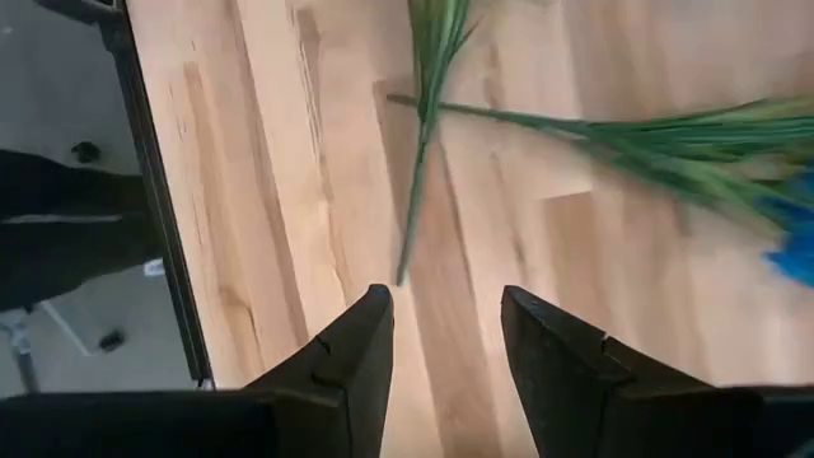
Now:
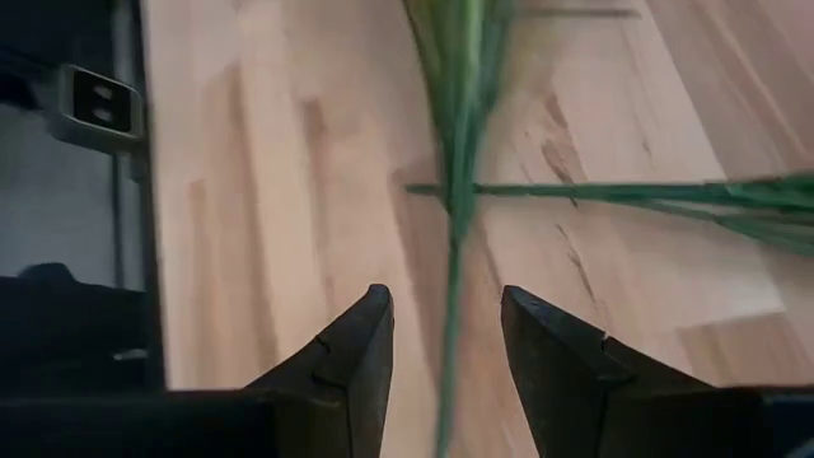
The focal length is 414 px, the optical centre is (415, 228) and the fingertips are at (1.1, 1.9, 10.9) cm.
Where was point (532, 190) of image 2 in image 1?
[475, 111]
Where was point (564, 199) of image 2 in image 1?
[493, 118]
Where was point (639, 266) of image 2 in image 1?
[529, 165]
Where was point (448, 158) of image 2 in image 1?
[424, 82]
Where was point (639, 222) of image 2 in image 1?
[532, 138]
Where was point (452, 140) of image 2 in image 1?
[427, 67]
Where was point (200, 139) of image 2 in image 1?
[189, 23]
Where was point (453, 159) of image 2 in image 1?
[429, 86]
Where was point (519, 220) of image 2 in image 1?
[465, 130]
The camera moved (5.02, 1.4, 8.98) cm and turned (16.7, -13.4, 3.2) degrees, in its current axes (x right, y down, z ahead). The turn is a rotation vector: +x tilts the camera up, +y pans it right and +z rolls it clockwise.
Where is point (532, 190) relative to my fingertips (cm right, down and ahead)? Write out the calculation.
Match in image 1: (475, 111)
Lens distortion: small
Corrected for the turn = (475, 111) rotated by (-16.7, 13.4, -3.2) degrees = (572, 226)
Disparity in x = 572 - 532 = 40 px
Pixels from centre = 572 - 415 = 157 px
Depth = (focal length * move right - pixels from centre * move ahead) / disparity = (414 * 5.02 - 157 * 8.98) / 40 = (2078.28 - 1409.86) / 40 = 668.42 / 40 = 16.7 cm
Right of the camera = (x - centre x) * depth / focal length = (532 - 415) * 16.7 / 414 = 4.7 cm
Down from the camera = (y - centre y) * depth / focal length = (190 - 228) * 16.7 / 414 = -1.5 cm
From the fingertips = (right, down, depth) - fingertips = (4.7, -1.5, 16.7) - (1.1, 1.9, 10.9) = (3.6, -3.4, 5.8) cm
Between the fingers? no
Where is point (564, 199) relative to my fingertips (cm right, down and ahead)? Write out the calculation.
Match in image 1: (493, 118)
Lens distortion: small
Corrected for the turn = (493, 118) rotated by (-16.7, 13.4, -3.2) degrees = (592, 231)
Disparity in y = 231 - 199 = 32 px
Pixels from centre = 231 - 228 = 3 px
Depth = (focal length * move down - pixels from centre * move ahead) / disparity = (414 * 1.4 - 3 * 8.98) / 32 = (579.6 - 26.94) / 32 = 552.66 / 32 = 17.3 cm
Right of the camera = (x - centre x) * depth / focal length = (564 - 415) * 17.3 / 414 = 6.2 cm
Down from the camera = (y - centre y) * depth / focal length = (199 - 228) * 17.3 / 414 = -1.2 cm
From the fingertips = (right, down, depth) - fingertips = (6.2, -1.2, 17.3) - (1.1, 1.9, 10.9) = (5.1, -3.1, 6.4) cm
Between the fingers? no
